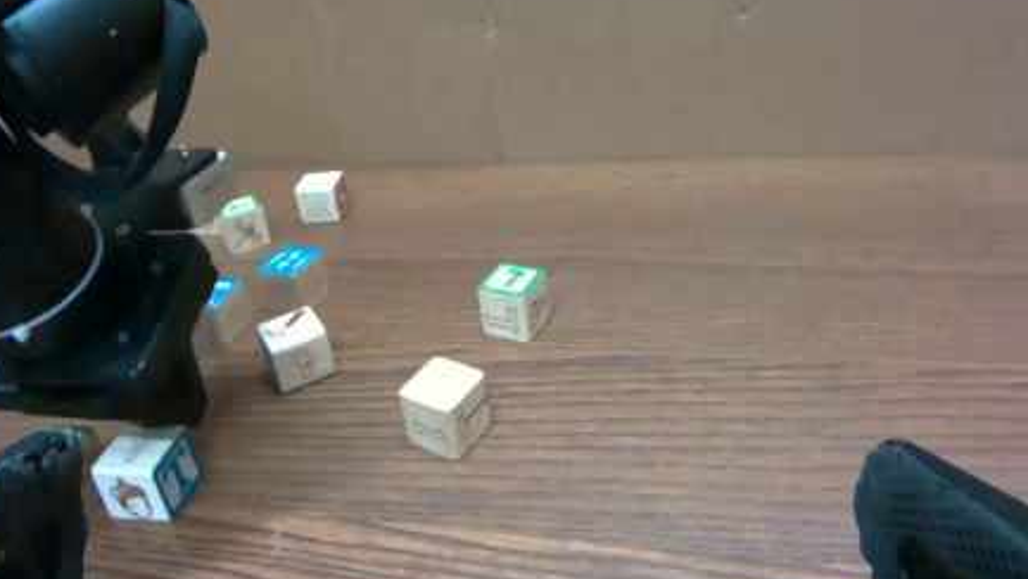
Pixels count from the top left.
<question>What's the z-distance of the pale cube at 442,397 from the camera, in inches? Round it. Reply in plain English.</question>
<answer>The range from the camera to the pale cube at 442,397 is 14 inches.</answer>
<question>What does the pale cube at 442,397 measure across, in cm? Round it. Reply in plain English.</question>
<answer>Edge to edge, the pale cube at 442,397 spans 5 centimetres.</answer>
